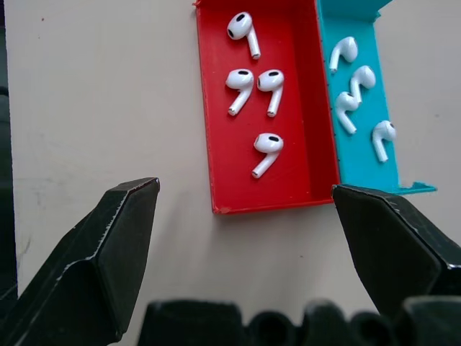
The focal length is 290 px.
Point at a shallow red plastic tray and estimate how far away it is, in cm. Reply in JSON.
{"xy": [300, 179], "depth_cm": 19.5}
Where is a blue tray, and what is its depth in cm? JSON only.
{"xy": [343, 18], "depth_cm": 22.6}
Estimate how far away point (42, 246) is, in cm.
15.5
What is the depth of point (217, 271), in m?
0.176
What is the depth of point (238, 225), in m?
0.183
